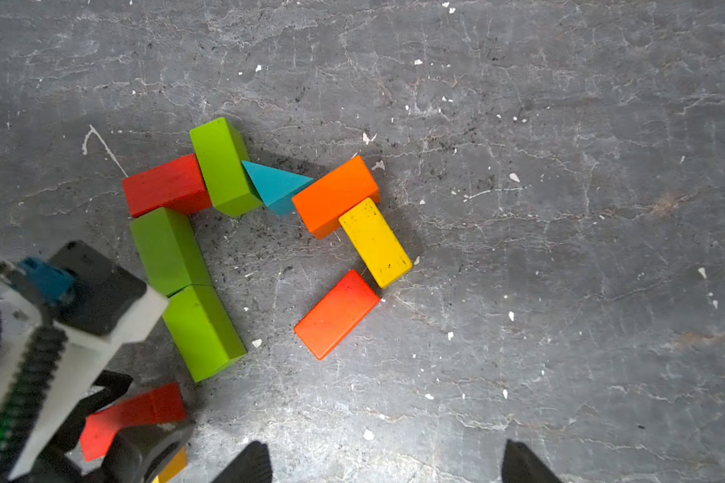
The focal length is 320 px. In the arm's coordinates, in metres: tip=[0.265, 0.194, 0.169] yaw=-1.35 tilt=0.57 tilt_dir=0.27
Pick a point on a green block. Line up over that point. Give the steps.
Green block: pixel (218, 143)
Spot straight below the gripper: (401, 365)
Gap right in the image ≈ -0.139 m
Gap up in the image ≈ 0.157 m
Image right, in the arm's axes = (cos(yaw), sin(yaw)) = (cos(-1.35), sin(-1.35)) = (0.219, -0.976)
Image up, in the arm's axes = (-sin(yaw), cos(yaw)) = (0.976, 0.219)
Move = gap right × image right + gap up × image up = -0.139 × (0.219, -0.976) + 0.157 × (0.976, 0.219) = (0.123, 0.170) m
Target = tip + move = (0.265, 0.194) + (0.123, 0.170) = (0.388, 0.364) m
Distance to move = √(0.123² + 0.170²) = 0.210 m
Lined up before the move (within 0.02 m)? 0.210 ≥ 0.02, so no
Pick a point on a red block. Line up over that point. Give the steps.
Red block: pixel (167, 186)
Spot straight below the gripper: (401, 365)
Gap right in the image ≈ -0.177 m
Gap up in the image ≈ 0.126 m
Image right, in the arm's axes = (cos(yaw), sin(yaw)) = (cos(-1.35), sin(-1.35)) = (0.219, -0.976)
Image up, in the arm's axes = (-sin(yaw), cos(yaw)) = (0.976, 0.219)
Move = gap right × image right + gap up × image up = -0.177 × (0.219, -0.976) + 0.126 × (0.976, 0.219) = (0.084, 0.200) m
Target = tip + move = (0.265, 0.194) + (0.084, 0.200) = (0.349, 0.394) m
Distance to move = √(0.084² + 0.200²) = 0.217 m
Lined up before the move (within 0.02 m)? 0.217 ≥ 0.02, so no
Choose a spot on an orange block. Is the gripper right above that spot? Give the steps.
Orange block: pixel (329, 198)
Spot straight below the gripper: (401, 365)
Gap right in the image ≈ -0.054 m
Gap up in the image ≈ 0.117 m
Image right, in the arm's axes = (cos(yaw), sin(yaw)) = (cos(-1.35), sin(-1.35)) = (0.219, -0.976)
Image up, in the arm's axes = (-sin(yaw), cos(yaw)) = (0.976, 0.219)
Move = gap right × image right + gap up × image up = -0.054 × (0.219, -0.976) + 0.117 × (0.976, 0.219) = (0.102, 0.078) m
Target = tip + move = (0.265, 0.194) + (0.102, 0.078) = (0.367, 0.272) m
Distance to move = √(0.102² + 0.078²) = 0.128 m
Lined up (within 0.02 m)? 0.128 ≥ 0.02, so no
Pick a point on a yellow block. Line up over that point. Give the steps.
Yellow block: pixel (374, 240)
Spot straight below the gripper: (401, 365)
Gap right in the image ≈ -0.020 m
Gap up in the image ≈ 0.089 m
Image right, in the arm's axes = (cos(yaw), sin(yaw)) = (cos(-1.35), sin(-1.35)) = (0.219, -0.976)
Image up, in the arm's axes = (-sin(yaw), cos(yaw)) = (0.976, 0.219)
Move = gap right × image right + gap up × image up = -0.020 × (0.219, -0.976) + 0.089 × (0.976, 0.219) = (0.082, 0.039) m
Target = tip + move = (0.265, 0.194) + (0.082, 0.039) = (0.347, 0.233) m
Distance to move = √(0.082² + 0.039²) = 0.091 m
Lined up before the move (within 0.02 m)? 0.091 ≥ 0.02, so no
